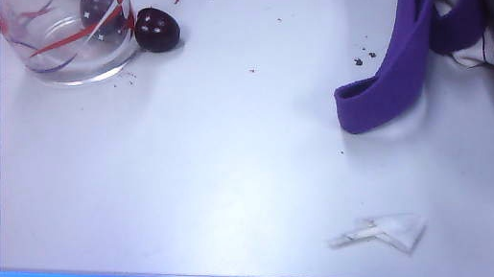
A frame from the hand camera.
Let's figure out how wide the cherry near (157, 30) is.
Answer: 2.7 cm.
How far into the scene is the cherry near (157, 30), counting from the camera?
Answer: 28.0 cm.
